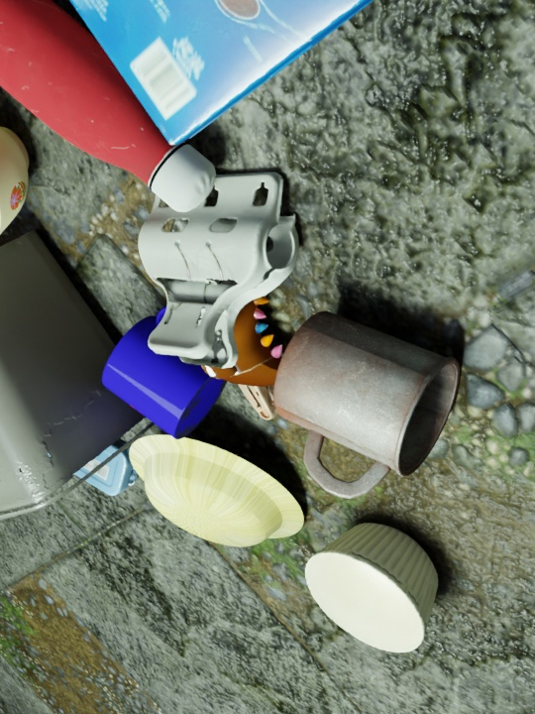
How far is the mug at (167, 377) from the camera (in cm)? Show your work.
Opposite edges: (117, 343), (209, 412)
True size ~ 10.3 cm
Apparent size = sqrt((209 - 117)**2 + (412 - 343)**2) = 115 px
Focal length ~ 910 px
Distance = focal length * true size / apparent size = 910 * 10.3 / 115 = 81.5 cm
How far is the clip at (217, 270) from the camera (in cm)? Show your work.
Opposite edges: (222, 175), (222, 368)
True size ~ 14.8 cm
Apparent size = 368 - 175 = 193 px
Distance = focal length * true size / apparent size = 910 * 14.8 / 193 = 69.8 cm
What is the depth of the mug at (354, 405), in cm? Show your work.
Opposite edges: (275, 377), (438, 438)
True size ~ 12.5 cm
Apparent size = sqrt((438 - 275)**2 + (438 - 377)**2) = 174 px
Distance = focal length * true size / apparent size = 910 * 12.5 / 174 = 65.4 cm
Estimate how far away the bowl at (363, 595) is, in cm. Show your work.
Opposite edges: (306, 583), (438, 583)
True size ~ 11.7 cm
Apparent size = 438 - 306 = 132 px
Distance = focal length * true size / apparent size = 910 * 11.7 / 132 = 80.7 cm
